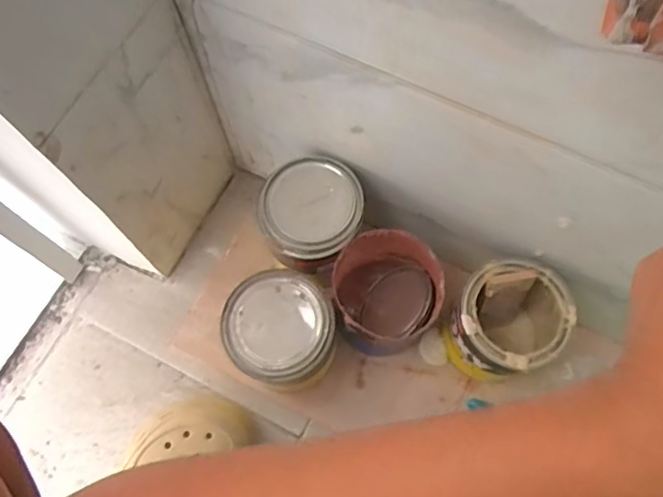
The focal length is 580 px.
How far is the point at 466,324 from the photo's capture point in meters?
0.53

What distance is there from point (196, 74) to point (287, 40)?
12.9cm

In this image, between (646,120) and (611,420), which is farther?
(646,120)

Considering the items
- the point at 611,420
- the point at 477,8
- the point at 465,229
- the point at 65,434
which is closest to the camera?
the point at 611,420

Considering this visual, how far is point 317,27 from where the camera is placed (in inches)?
16.63

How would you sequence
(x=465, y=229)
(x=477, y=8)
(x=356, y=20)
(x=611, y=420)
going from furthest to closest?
(x=465, y=229), (x=356, y=20), (x=477, y=8), (x=611, y=420)

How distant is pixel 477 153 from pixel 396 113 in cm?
7.4

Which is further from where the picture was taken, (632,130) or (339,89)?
(339,89)

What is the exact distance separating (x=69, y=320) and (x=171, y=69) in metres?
0.34

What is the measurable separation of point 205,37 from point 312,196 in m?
0.17

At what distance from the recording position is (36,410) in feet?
2.12

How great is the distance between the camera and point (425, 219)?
0.59 meters

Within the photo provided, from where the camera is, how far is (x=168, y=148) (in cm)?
56.5

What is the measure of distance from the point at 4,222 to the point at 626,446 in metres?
0.54

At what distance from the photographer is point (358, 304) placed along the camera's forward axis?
64.6 centimetres

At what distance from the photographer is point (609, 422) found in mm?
202

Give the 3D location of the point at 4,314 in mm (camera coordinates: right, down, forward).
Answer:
(-345, 70, 616)

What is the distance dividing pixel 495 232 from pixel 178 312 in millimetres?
368

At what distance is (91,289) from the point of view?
2.253 feet

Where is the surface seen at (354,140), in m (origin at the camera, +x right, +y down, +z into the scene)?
(0.022, -0.100, 0.534)

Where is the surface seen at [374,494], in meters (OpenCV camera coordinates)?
(0.016, 0.092, 0.216)

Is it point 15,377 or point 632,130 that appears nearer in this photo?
point 632,130

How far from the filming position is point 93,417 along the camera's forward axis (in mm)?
653
